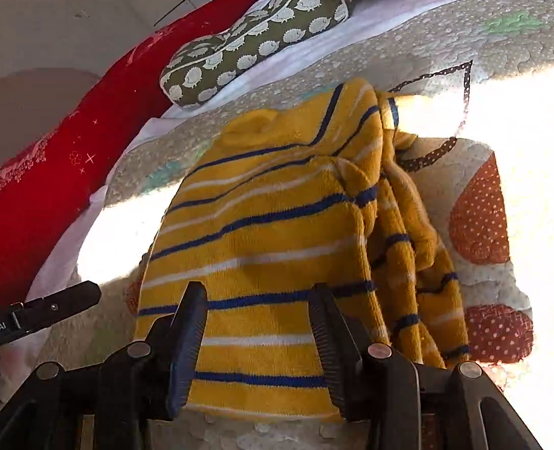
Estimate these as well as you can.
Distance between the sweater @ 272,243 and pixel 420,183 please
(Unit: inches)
4.7
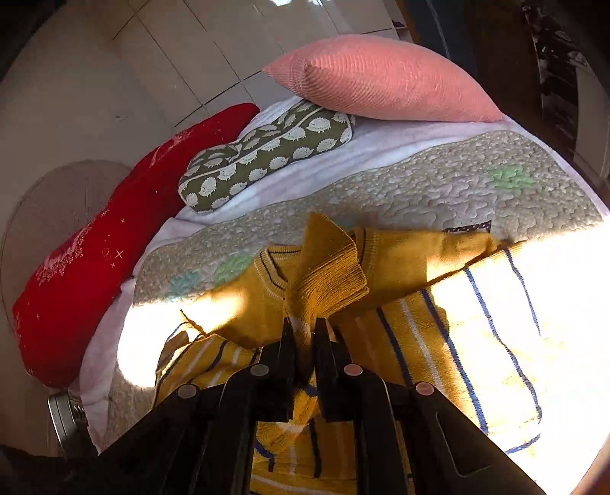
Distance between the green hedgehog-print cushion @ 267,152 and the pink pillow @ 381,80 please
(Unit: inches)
10.5
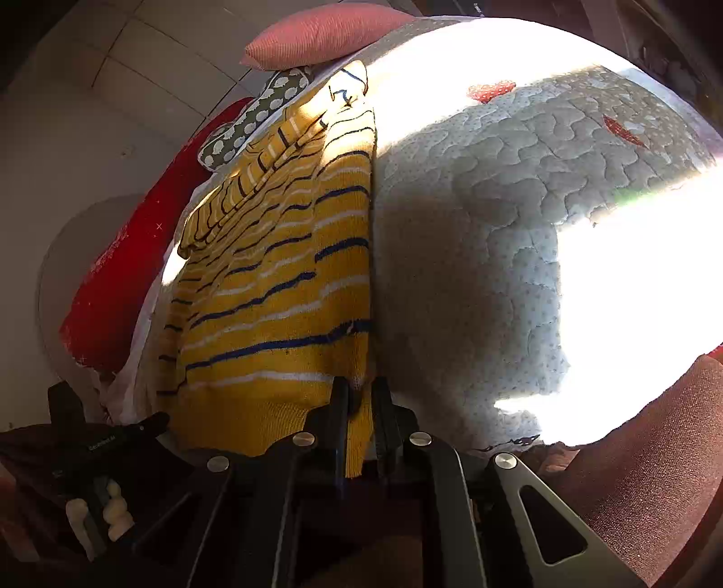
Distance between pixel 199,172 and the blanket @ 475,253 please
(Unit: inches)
39.8
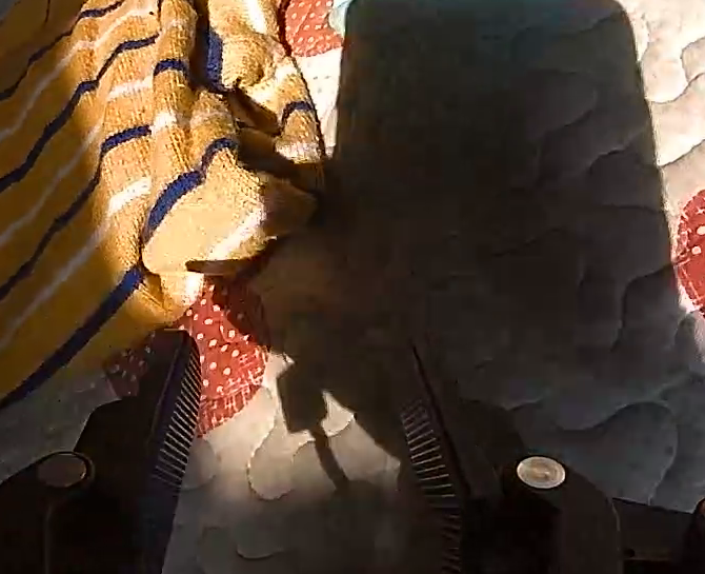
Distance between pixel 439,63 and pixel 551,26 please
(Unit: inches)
1.4
